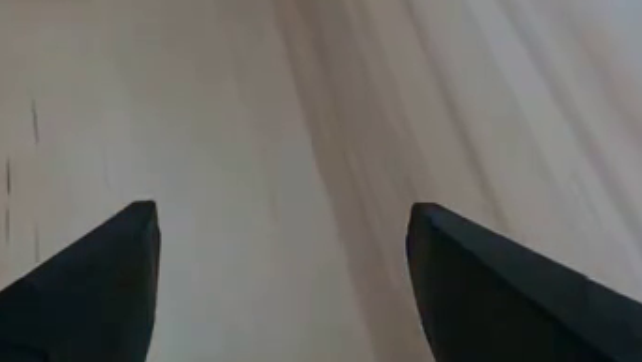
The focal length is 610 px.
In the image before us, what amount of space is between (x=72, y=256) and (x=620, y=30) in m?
0.224

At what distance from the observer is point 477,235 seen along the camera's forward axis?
3.79 inches

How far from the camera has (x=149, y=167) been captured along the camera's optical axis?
19.7cm

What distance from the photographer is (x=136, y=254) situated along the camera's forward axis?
0.085 metres

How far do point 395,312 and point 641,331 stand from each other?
12.3 cm

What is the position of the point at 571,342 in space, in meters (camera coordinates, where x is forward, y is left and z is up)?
(0.069, -0.025, -0.016)

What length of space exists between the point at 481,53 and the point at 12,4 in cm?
17.7

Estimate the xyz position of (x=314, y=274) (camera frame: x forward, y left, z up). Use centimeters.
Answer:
(19.2, 0.3, -2.8)

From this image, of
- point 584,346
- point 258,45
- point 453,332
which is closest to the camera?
point 584,346

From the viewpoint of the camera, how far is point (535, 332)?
7.5 cm

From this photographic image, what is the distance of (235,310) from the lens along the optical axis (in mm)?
185

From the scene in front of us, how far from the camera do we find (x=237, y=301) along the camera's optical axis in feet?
0.609

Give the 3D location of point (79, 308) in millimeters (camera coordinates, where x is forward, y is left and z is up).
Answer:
(66, 27, -14)

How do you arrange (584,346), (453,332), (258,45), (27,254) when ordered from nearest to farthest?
(584,346) < (453,332) < (27,254) < (258,45)

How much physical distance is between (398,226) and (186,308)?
0.232 ft

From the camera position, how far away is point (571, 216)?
209mm

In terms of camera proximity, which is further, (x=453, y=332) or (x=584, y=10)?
(x=584, y=10)

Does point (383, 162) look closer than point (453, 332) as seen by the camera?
No

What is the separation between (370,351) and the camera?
0.186 metres

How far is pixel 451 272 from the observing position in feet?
0.310

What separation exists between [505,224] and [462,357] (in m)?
0.119

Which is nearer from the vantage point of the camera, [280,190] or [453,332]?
[453,332]

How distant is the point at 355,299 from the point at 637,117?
11.8 centimetres
